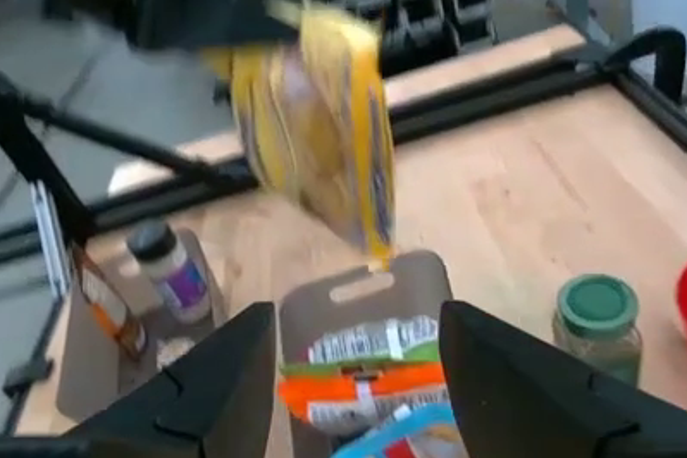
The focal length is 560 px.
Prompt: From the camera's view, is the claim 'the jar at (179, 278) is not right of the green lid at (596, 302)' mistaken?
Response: no

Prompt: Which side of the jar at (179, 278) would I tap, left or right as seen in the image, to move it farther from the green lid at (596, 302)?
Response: right

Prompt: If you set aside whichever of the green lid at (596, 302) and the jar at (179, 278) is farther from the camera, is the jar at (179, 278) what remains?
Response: no

